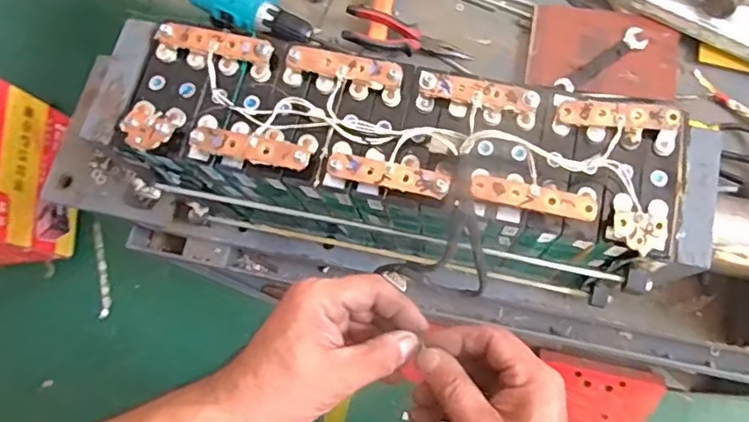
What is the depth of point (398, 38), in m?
0.844
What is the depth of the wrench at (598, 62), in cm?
85.1
